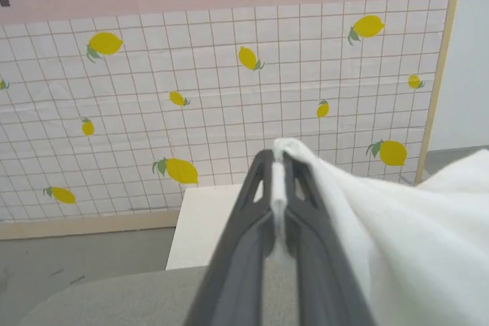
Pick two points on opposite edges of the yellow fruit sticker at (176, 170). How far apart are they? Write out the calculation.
Actual size ≈ 11.1 cm
Edge pixels: (153, 163), (197, 176)
Apparent size = √((197 − 153)² + (176 − 163)²) = 46 px
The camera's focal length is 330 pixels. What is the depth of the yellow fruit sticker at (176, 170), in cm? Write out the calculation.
Distance from the camera = focal length × actual size ÷ apparent size = 330 × 11.1 ÷ 46 = 79.6 cm
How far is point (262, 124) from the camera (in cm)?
76.7
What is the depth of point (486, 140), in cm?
101.6
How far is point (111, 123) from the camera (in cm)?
73.9
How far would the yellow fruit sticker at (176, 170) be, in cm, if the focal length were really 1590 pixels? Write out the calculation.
Distance from the camera = focal length × actual size ÷ apparent size = 1590 × 11.1 ÷ 46 = 383.7 cm
